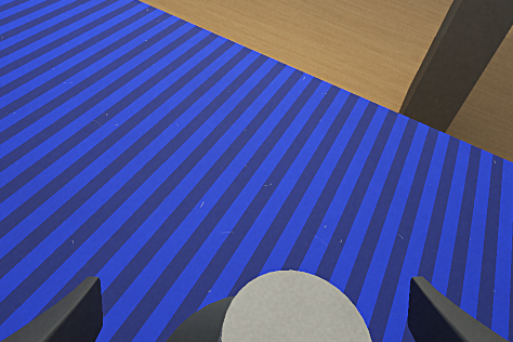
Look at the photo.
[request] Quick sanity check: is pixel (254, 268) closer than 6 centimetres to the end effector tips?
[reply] no
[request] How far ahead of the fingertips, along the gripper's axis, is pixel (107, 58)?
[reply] Roughly 24.7 centimetres ahead of the tips.
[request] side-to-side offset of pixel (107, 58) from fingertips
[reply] 11.8 centimetres left or so.
